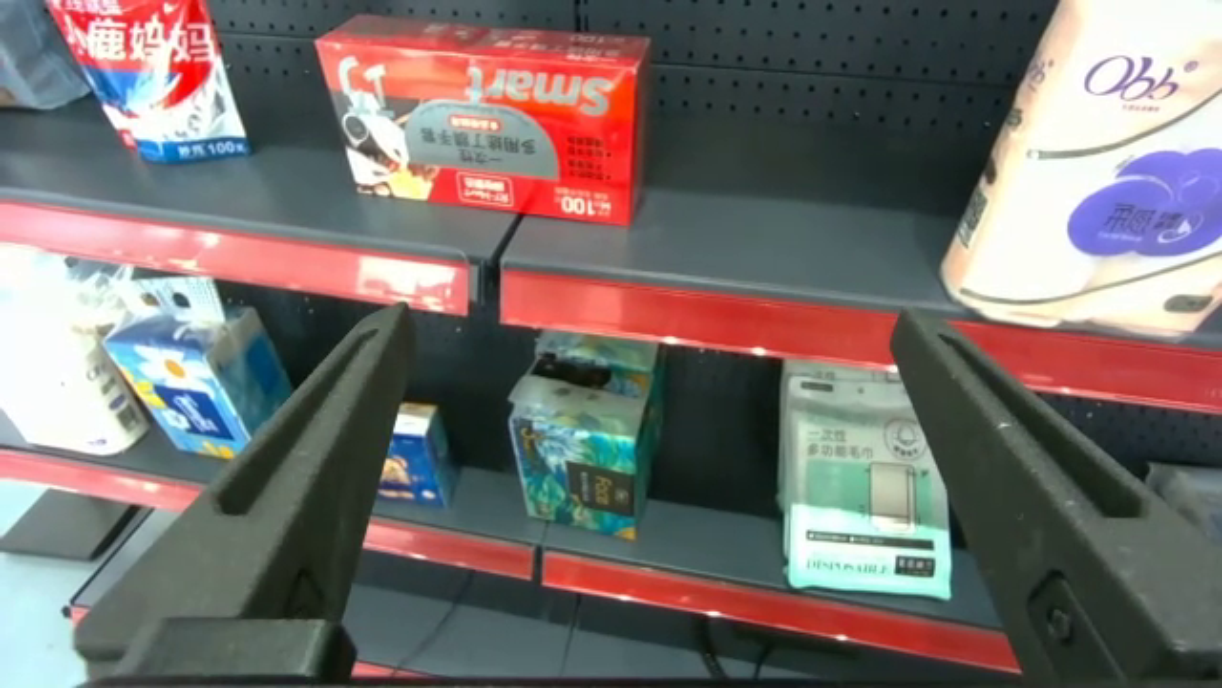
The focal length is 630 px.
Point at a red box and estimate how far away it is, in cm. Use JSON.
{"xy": [493, 113], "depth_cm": 44.9}
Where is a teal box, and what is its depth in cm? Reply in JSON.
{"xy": [201, 369], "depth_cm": 65.9}
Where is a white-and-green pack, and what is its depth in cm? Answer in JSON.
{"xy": [863, 490], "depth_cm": 68.8}
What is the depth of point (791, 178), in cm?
54.9
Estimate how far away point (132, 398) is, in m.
0.766
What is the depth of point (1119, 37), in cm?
30.6
